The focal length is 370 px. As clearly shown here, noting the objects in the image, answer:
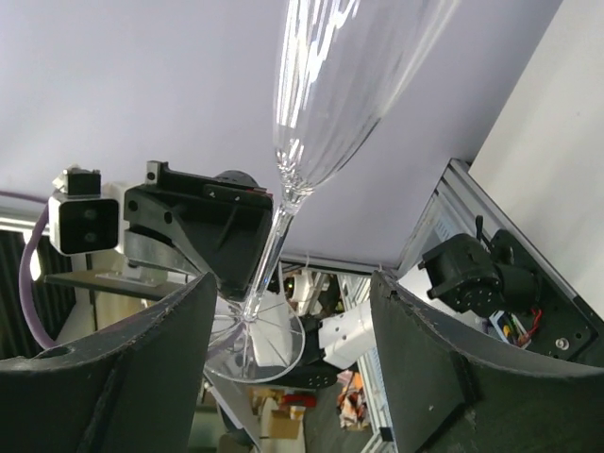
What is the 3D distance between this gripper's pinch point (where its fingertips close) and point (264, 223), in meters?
0.098

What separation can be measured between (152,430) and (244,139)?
0.615m

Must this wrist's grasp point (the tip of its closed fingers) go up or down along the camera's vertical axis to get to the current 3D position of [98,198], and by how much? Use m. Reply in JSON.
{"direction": "up", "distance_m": 0.043}

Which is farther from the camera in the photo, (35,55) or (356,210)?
(356,210)

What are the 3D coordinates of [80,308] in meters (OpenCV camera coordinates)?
(-2.459, 0.873, 4.074)

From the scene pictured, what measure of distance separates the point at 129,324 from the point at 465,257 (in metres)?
0.421

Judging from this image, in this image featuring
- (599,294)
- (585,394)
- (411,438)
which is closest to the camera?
(585,394)

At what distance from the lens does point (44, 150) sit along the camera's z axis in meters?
0.641

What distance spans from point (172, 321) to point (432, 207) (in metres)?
0.729

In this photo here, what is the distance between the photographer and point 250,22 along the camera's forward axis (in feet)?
1.801

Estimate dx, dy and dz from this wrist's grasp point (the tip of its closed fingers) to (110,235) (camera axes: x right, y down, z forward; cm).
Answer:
(-14.0, -1.6, 12.8)

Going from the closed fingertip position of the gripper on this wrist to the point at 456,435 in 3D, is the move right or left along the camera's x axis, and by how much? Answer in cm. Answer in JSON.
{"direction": "right", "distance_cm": 3.3}

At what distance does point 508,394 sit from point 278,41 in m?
0.605

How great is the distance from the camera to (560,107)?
1.606 ft

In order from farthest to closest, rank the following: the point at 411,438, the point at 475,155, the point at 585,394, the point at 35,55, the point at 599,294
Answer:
the point at 475,155, the point at 35,55, the point at 599,294, the point at 411,438, the point at 585,394

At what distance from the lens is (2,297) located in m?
3.004

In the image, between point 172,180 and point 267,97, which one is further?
point 267,97

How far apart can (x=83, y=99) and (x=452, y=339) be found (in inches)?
27.11

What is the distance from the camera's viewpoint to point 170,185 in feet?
0.862

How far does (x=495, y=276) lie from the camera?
1.392ft

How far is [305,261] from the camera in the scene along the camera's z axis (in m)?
0.817

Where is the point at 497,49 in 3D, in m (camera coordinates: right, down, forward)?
(0.321, -0.295, 0.598)

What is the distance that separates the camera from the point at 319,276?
139.7 centimetres

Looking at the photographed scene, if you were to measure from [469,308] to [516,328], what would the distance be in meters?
0.121

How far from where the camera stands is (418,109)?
0.654m

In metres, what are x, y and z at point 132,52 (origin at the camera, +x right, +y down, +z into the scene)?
(-0.260, -0.272, 0.562)

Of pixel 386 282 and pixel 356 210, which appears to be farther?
pixel 356 210
